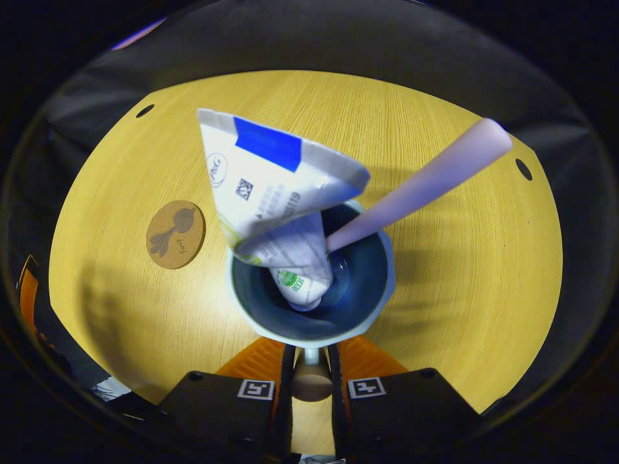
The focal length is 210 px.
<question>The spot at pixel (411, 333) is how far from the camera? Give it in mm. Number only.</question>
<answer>154</answer>
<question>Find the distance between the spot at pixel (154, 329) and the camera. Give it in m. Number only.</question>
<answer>0.159</answer>
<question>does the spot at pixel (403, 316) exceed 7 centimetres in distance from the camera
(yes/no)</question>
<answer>Yes</answer>
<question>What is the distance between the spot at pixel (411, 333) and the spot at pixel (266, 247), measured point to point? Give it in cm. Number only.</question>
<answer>16.9</answer>
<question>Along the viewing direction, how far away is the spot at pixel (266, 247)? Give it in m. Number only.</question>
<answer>0.078</answer>
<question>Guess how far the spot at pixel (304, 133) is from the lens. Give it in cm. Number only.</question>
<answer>22.7</answer>
